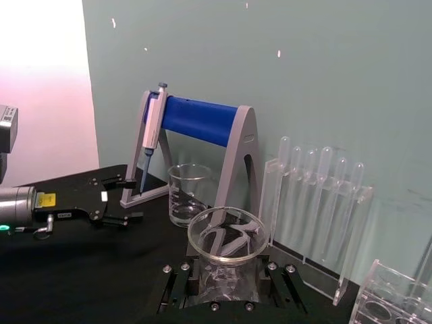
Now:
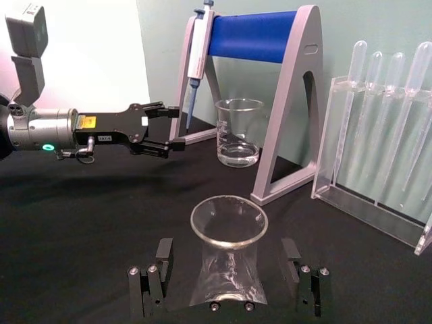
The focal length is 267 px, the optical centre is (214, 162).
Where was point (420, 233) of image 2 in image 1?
[336, 286]
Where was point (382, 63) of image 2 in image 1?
[300, 155]
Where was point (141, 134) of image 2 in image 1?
[101, 211]
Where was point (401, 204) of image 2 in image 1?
[323, 259]
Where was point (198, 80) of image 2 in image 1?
[152, 150]
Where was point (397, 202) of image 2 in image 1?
[320, 258]
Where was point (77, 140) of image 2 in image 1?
[35, 217]
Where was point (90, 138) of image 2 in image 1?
[50, 216]
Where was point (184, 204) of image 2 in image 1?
[140, 271]
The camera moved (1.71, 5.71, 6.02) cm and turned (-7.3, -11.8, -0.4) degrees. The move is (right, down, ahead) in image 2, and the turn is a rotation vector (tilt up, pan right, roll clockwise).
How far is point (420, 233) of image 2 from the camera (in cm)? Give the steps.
Match in image 1: (336, 286)
Lens distortion: small
Corrected for the turn = (336, 286) rotated by (7.3, 11.8, 0.4) degrees = (401, 260)
Disparity in y = 260 - 233 = 27 px
Pixels from centre = 260 - 162 = 98 px
Depth = (focal length * move down - pixels from centre * move ahead) / disparity = (267 * 5.71 - 98 * 6.02) / 27 = (1524.57 - 589.96) / 27 = 934.61 / 27 = 34.6 cm
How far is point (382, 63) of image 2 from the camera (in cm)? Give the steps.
Match in image 1: (300, 155)
Lens distortion: small
Corrected for the turn = (300, 155) rotated by (7.3, 11.8, 0.4) degrees = (368, 119)
Disparity in y = 119 - 63 = 56 px
Pixels from centre = 119 - 162 = -43 px
Depth = (focal length * move down - pixels from centre * move ahead) / disparity = (267 * 5.71 - (-43) * 6.02) / 56 = (1524.57 - (-258.86)) / 56 = 1783.43 / 56 = 31.8 cm
